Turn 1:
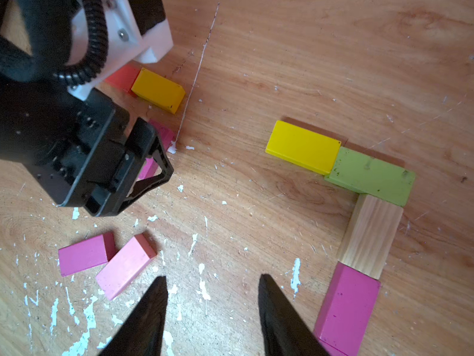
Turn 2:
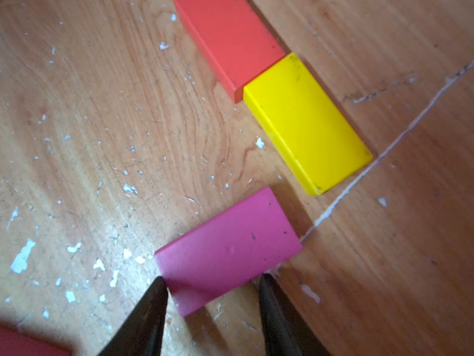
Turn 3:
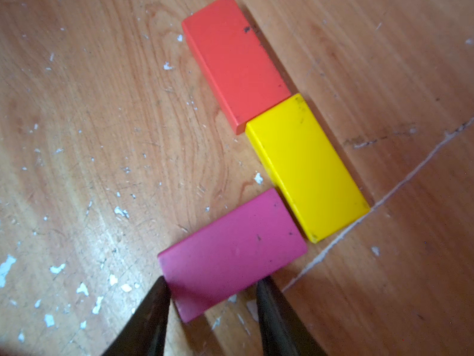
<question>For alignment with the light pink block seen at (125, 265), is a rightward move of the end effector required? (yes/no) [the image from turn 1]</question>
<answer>no</answer>
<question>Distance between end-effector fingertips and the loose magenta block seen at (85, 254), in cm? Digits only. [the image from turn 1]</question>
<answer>19.7</answer>
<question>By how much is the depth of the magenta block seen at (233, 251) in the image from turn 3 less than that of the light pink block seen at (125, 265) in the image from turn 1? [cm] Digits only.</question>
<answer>12.6</answer>
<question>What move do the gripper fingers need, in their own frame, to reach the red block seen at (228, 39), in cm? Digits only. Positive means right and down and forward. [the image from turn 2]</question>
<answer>0.6, -9.9, 6.0</answer>
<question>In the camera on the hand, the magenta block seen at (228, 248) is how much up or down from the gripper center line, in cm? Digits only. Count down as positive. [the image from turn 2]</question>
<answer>-2.0</answer>
